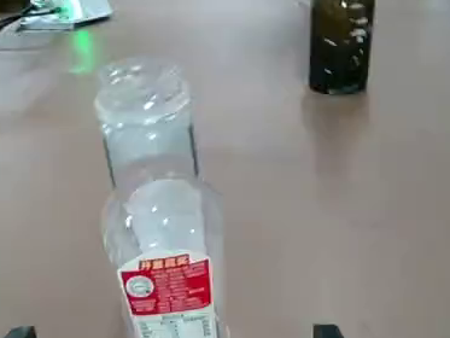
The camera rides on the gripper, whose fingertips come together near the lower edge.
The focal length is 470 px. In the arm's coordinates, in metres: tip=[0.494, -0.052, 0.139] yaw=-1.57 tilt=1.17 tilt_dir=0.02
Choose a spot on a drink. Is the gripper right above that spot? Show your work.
Drink: at (165, 246)
Going straight down, the gripper lands: below the picture
Offset right in the picture ≈ -0.010 m
Offset up in the picture ≈ 0.060 m
Picture right, in the arm's axes = (cos(yaw), sin(yaw)) = (cos(-1.57), sin(-1.57)) = (0.001, -1.000)
Picture up, in the arm's axes = (-sin(yaw), cos(yaw)) = (1.000, 0.001)
Move = offset right × picture right + offset up × picture up = -0.010 × (0.001, -1.000) + 0.060 × (1.000, 0.001) = (0.060, 0.010) m
Goal = tip + move = (0.494, -0.052) + (0.060, 0.010) = (0.554, -0.042) m
Length of the move = √(0.060² + 0.010²) = 0.061 m
Lined up (within 0.02 m)? 0.061 ≥ 0.02, so no
